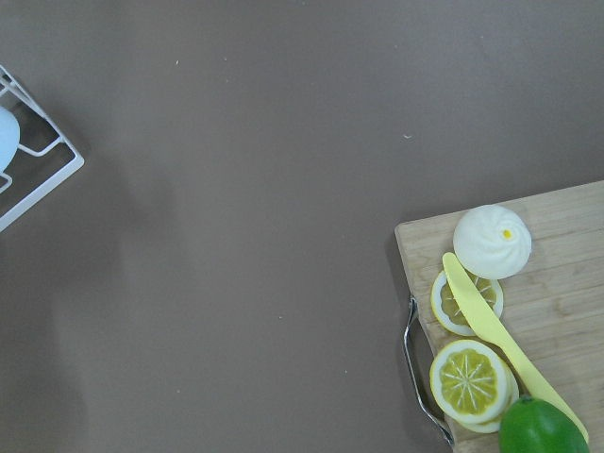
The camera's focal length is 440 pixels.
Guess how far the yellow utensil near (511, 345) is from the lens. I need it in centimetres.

About 34.3 cm

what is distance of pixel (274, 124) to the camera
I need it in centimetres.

About 41.5 cm

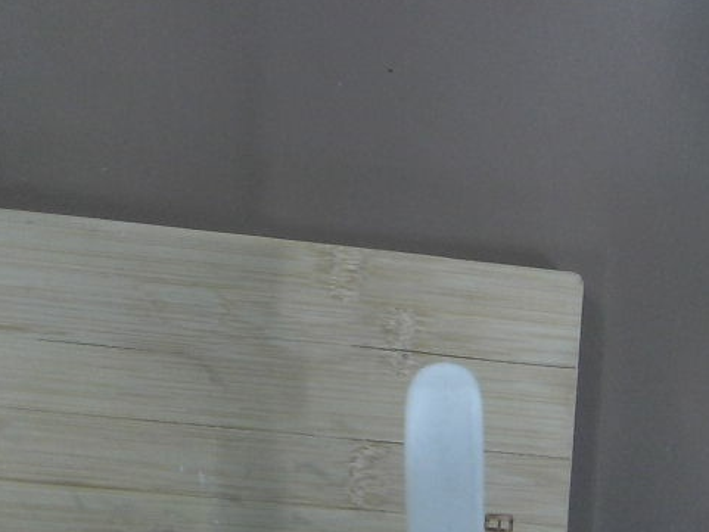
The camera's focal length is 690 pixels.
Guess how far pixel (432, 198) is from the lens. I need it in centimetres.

About 25.5 cm

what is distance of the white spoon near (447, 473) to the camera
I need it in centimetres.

About 14.2 cm

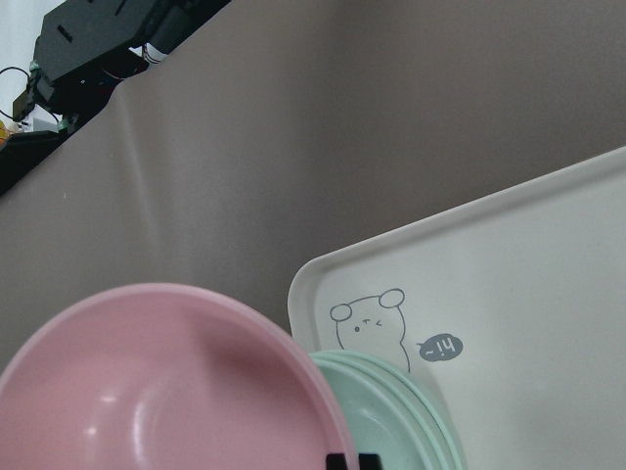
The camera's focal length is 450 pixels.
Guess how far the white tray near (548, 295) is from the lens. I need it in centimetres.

About 25.4 cm

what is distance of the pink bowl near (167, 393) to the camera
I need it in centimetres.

About 19.4 cm

